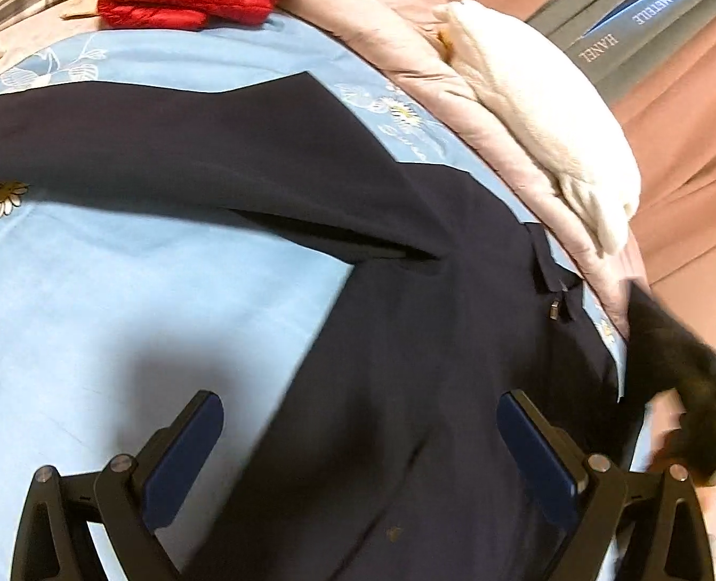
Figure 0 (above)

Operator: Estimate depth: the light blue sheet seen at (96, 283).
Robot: Somewhere near 5.6 inches.
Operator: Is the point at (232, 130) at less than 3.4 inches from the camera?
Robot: no
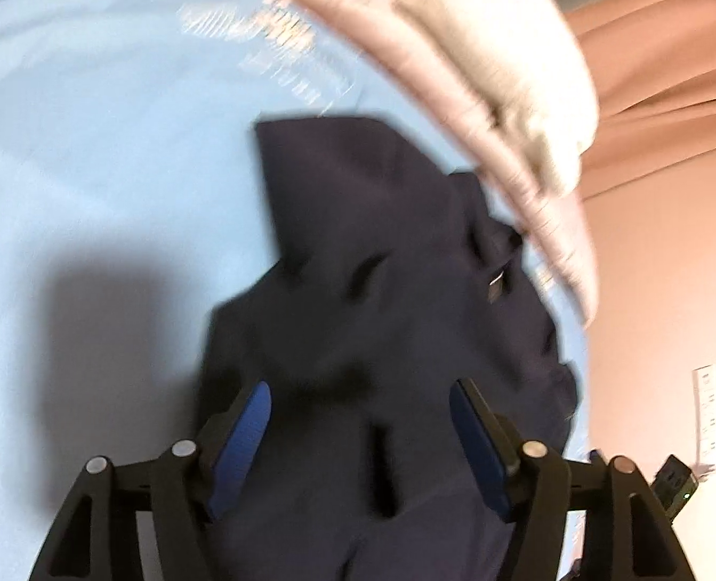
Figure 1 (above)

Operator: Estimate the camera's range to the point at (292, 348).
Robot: It's about 5.8 inches away.
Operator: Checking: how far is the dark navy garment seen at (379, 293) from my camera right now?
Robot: About 7.3 inches from the camera.
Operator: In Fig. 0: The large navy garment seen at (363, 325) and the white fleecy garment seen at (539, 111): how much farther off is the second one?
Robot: The white fleecy garment seen at (539, 111) sits 6.7 inches further back.
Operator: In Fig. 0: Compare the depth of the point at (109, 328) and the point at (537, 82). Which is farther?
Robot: The point at (537, 82) is the more distant one.
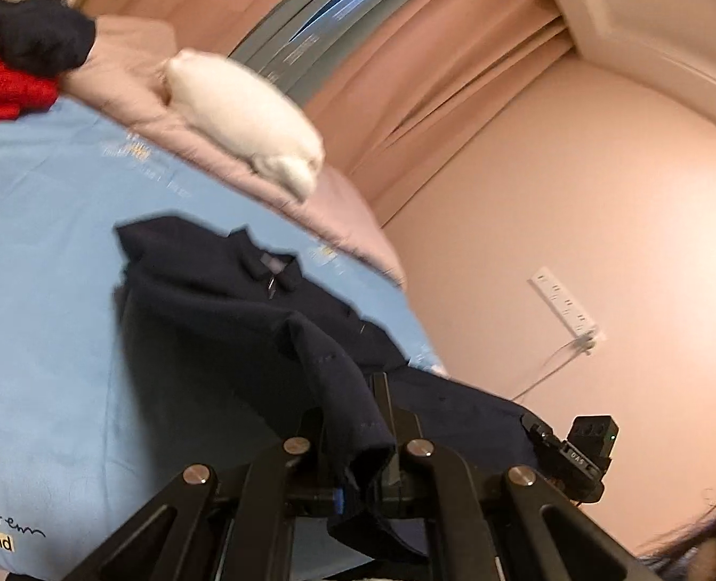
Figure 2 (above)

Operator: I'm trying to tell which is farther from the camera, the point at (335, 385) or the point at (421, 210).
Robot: I'd go with the point at (421, 210).
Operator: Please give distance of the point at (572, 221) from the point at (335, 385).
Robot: Close to 53.1 inches.
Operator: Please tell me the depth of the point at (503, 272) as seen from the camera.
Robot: About 48.7 inches.
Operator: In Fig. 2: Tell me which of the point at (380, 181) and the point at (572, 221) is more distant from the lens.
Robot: My answer is the point at (380, 181).
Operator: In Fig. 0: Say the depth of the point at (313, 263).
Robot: Maybe 9.0 inches.
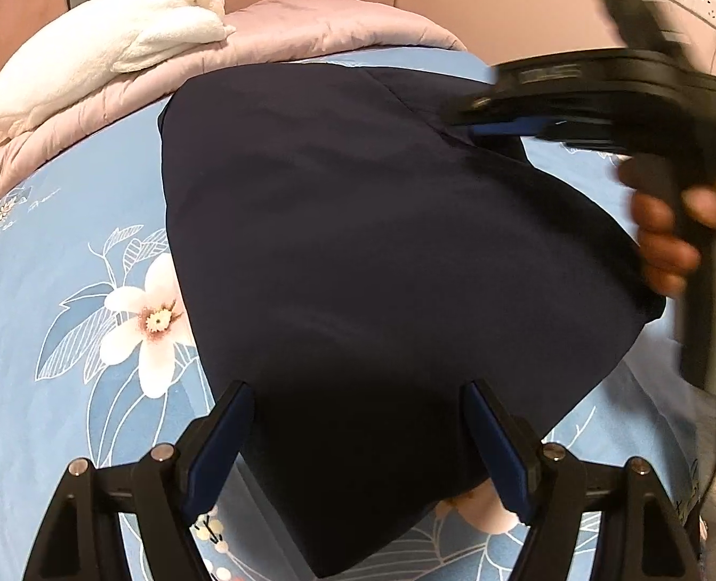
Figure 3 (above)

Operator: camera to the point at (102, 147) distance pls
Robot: Approximately 12.8 inches.
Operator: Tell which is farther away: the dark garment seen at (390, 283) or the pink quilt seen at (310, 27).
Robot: That would be the pink quilt.
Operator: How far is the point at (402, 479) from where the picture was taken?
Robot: Approximately 4.2 inches.
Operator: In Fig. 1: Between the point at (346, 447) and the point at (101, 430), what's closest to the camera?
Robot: The point at (101, 430), I think.
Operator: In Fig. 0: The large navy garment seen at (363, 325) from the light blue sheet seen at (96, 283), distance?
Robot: 6.7 inches or so.
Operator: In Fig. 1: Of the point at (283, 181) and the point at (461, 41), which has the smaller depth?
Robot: Should be the point at (283, 181).
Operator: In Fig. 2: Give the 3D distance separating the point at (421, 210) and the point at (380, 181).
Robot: 10.3 inches or so.
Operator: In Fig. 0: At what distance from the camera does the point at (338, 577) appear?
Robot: The camera is 5.2 inches from the point at (338, 577).
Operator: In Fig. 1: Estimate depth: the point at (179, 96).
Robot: 5.9 inches.
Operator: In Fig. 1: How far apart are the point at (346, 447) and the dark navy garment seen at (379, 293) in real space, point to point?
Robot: Roughly 3.4 inches.
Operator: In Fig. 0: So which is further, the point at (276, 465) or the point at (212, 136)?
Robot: the point at (212, 136)
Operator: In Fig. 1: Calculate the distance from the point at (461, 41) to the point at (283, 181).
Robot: I get 11.0 inches.
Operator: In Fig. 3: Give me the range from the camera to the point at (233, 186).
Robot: Depth: 6.8 inches.
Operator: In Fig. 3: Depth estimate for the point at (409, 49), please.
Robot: I'd estimate 20.6 inches.
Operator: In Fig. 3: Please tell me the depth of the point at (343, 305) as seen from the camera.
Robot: It's roughly 5.5 inches from the lens.
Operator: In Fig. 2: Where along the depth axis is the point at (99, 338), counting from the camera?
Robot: 9.7 inches or so.
